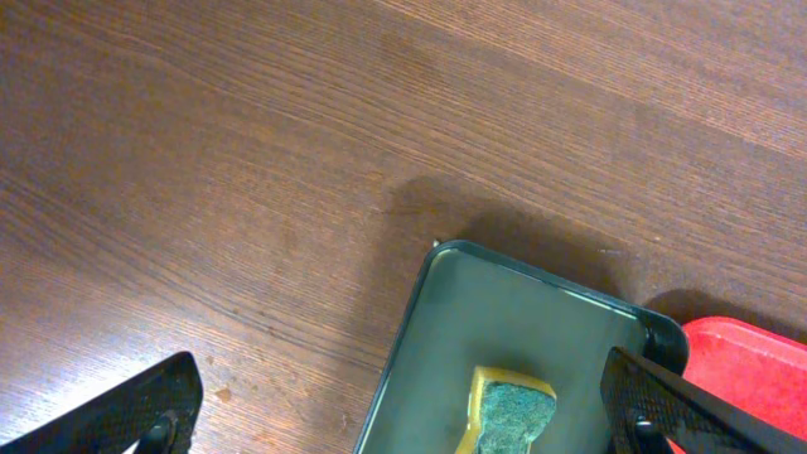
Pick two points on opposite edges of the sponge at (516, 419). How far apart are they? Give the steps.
True size ≈ 5.3 cm
Opposite edges: (468, 409), (544, 425)
Size in pixels = sqrt((544 - 468)^2 + (425 - 409)^2) = 78 px
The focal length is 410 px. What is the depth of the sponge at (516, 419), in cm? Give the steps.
Depth = focal length * true size / size in pixels = 410 * 5.3 / 78 = 27.9 cm
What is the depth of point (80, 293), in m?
0.316
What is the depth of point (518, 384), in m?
0.285
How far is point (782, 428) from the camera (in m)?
0.308
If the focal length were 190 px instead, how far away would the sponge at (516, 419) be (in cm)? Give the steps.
Depth = focal length * true size / size in pixels = 190 * 5.3 / 78 = 12.9 cm
